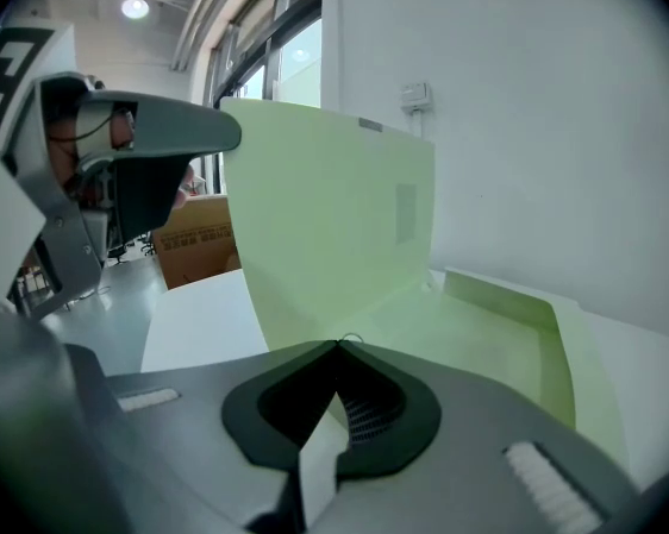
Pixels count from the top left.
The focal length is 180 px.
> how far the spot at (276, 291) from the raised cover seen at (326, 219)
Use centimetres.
About 8.9 centimeters apart.
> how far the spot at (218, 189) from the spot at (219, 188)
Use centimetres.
About 4.0 centimeters apart.
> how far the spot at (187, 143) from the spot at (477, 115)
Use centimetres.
About 58.3 centimeters apart.
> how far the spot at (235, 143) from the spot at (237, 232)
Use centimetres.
About 6.9 centimeters apart.
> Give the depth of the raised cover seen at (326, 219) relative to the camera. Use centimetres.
It's about 18.3 centimeters away.
